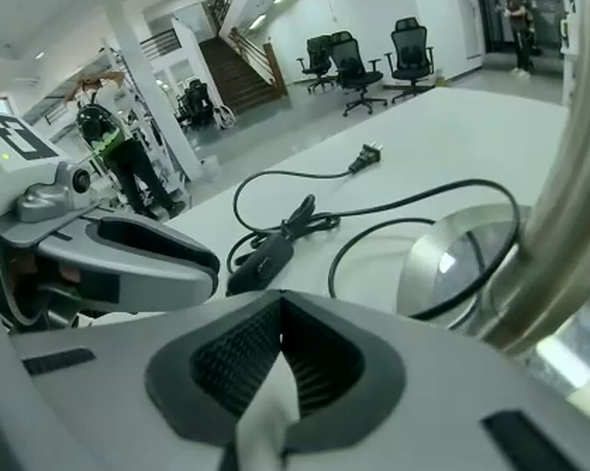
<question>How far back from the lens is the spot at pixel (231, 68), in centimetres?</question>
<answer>~380.2 cm</answer>
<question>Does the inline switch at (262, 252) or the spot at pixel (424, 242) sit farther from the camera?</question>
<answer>the inline switch at (262, 252)</answer>
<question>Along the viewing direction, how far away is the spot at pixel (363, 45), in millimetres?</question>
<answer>~2700 mm</answer>
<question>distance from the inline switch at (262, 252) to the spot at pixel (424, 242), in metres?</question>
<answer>~0.119 m</answer>
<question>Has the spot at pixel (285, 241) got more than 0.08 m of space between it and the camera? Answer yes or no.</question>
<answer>yes</answer>
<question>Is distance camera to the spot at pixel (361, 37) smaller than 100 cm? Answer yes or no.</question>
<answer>no</answer>
